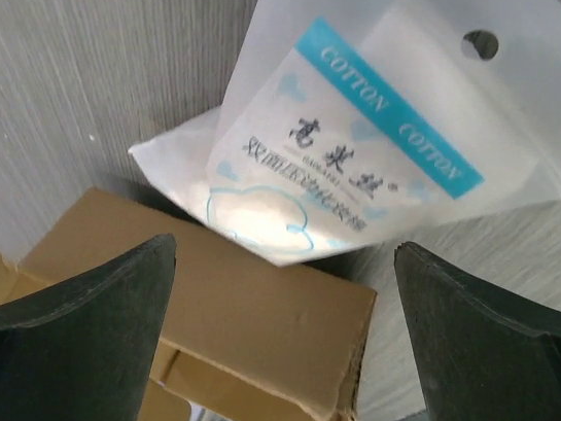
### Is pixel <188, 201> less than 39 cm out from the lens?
yes

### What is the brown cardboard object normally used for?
It is normally used for packing, storing or shipping things.

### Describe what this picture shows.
A clear and white plastic pack with a blue band reading "COTTON" lies on a grey surface beside a brown cardboard box, with two black gripper fingers at the bottom.

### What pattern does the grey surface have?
Fine streaks, like wood grain

